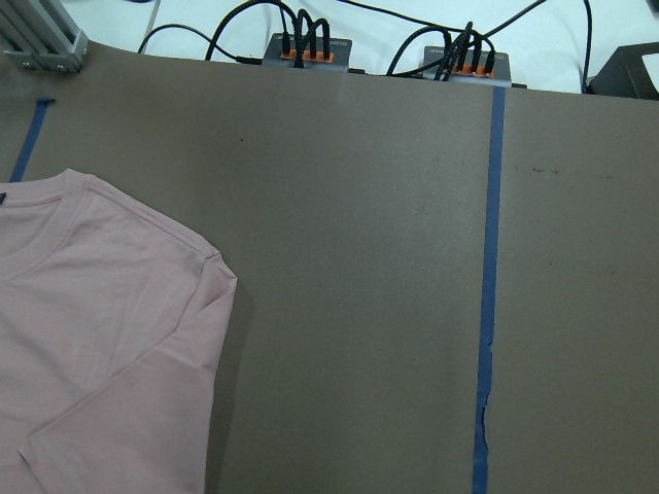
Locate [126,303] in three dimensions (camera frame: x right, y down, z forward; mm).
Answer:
(-159, 45, 371)

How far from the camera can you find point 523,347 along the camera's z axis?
35.0cm

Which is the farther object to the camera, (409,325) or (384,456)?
(409,325)

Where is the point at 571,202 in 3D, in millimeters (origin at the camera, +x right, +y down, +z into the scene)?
(194, -35, 384)

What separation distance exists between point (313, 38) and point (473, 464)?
42.6 centimetres

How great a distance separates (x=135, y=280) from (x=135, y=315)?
2.8cm

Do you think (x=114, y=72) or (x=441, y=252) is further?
(x=114, y=72)

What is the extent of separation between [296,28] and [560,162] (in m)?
0.29

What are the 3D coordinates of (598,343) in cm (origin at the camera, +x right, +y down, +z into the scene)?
(19.7, 7.2, 34.9)

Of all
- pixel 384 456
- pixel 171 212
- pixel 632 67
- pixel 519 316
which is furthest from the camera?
pixel 632 67

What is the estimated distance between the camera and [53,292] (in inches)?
14.76

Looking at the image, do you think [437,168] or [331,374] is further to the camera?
[437,168]

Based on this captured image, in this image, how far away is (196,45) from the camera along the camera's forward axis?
570 mm

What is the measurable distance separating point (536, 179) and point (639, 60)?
0.638 ft

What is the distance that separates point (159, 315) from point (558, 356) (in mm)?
300

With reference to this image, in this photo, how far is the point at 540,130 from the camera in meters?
0.40

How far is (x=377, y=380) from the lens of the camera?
34.7cm

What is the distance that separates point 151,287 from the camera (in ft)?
1.23

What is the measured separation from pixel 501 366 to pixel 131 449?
272 mm

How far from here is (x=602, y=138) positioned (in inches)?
15.74

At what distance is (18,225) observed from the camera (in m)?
0.39

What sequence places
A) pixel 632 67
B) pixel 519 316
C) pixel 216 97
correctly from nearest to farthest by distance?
pixel 519 316
pixel 216 97
pixel 632 67

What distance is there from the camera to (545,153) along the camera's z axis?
0.40 metres
